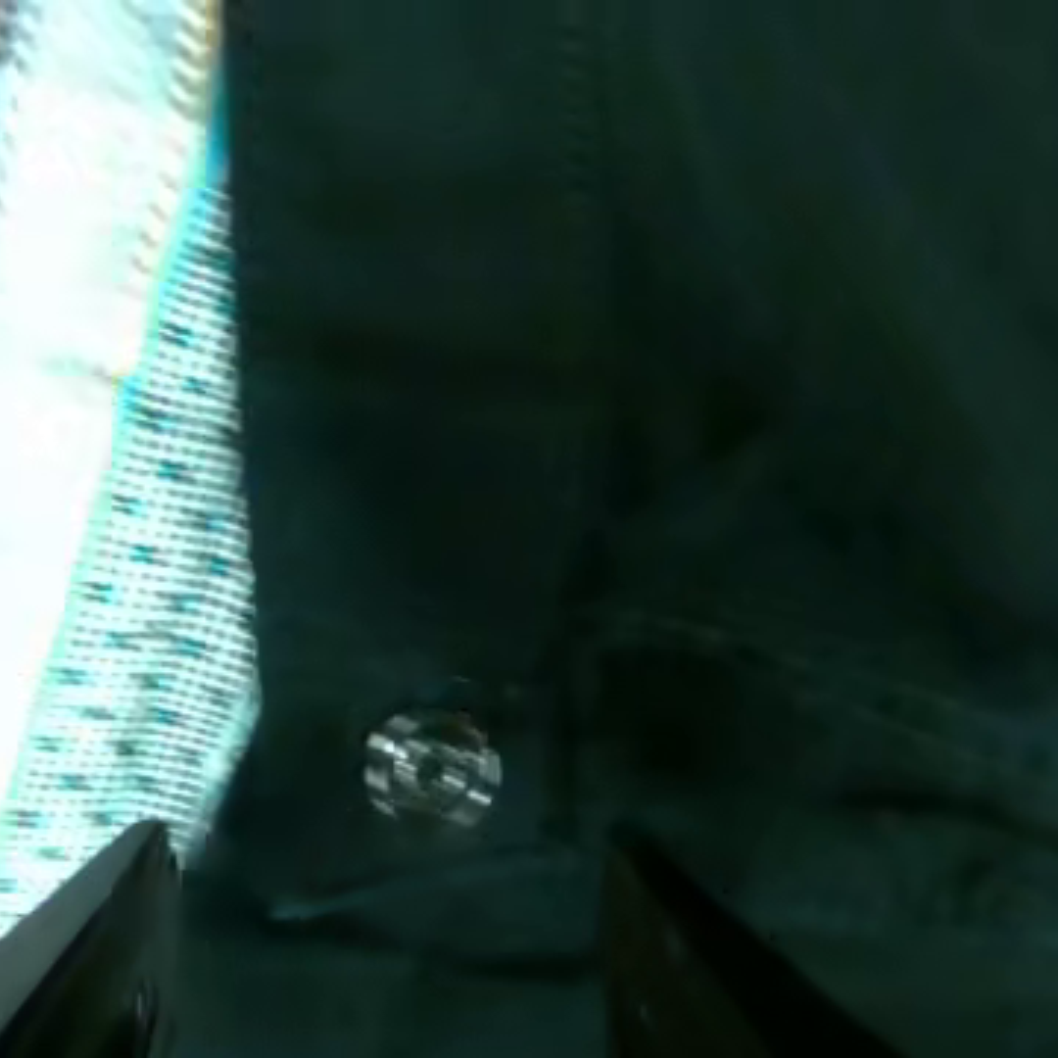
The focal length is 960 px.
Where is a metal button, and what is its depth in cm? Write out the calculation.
Pixel: (436, 774)
Edges: (365, 768), (501, 768)
Size in the image = 501 - 365 = 136 px
True size: about 1.8 cm
Depth = focal length * true size / size in the image = 960 * 1.8 / 136 = 12.7 cm
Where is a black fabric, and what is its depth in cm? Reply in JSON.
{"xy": [789, 307], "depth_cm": 12.5}
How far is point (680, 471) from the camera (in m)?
0.126
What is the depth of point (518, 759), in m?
0.127
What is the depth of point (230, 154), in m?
0.101
